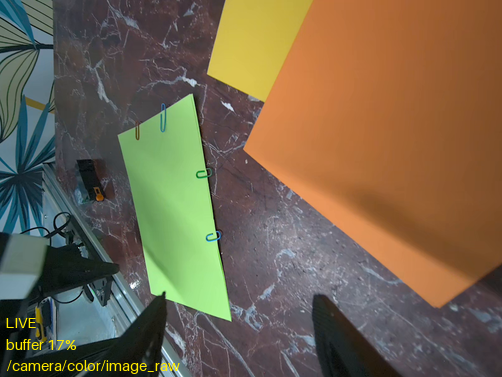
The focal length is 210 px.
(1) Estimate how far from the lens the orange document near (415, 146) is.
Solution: From where the picture was taken, the orange document near (415, 146) is about 11.6 centimetres away.
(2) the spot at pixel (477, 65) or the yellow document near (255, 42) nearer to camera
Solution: Looking at the spot at pixel (477, 65) and the yellow document near (255, 42), what sits nearer the lens is the spot at pixel (477, 65).
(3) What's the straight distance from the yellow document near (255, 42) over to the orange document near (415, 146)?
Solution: Taking depth into account, the yellow document near (255, 42) and the orange document near (415, 146) are 12.2 centimetres apart.
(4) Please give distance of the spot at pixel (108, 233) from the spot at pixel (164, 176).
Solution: The distance separating the spot at pixel (108, 233) and the spot at pixel (164, 176) is roughly 20.0 centimetres.
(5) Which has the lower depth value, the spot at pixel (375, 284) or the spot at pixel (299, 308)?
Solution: Checking the spot at pixel (375, 284) against the spot at pixel (299, 308), the one with less depth is the spot at pixel (375, 284).
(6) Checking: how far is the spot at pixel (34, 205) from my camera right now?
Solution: The camera sees the spot at pixel (34, 205) at a depth of 56.4 centimetres.
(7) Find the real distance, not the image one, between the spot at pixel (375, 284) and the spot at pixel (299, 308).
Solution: The Euclidean distance from the spot at pixel (375, 284) to the spot at pixel (299, 308) measures 5.9 centimetres.
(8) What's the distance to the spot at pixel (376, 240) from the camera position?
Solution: The spot at pixel (376, 240) lies at roughly 13.2 centimetres from the camera.
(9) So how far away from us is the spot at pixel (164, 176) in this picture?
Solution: The photo places the spot at pixel (164, 176) at a depth of 24.2 centimetres.
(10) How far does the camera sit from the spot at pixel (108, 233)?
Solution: In this image, the depth of the spot at pixel (108, 233) is roughly 35.1 centimetres.
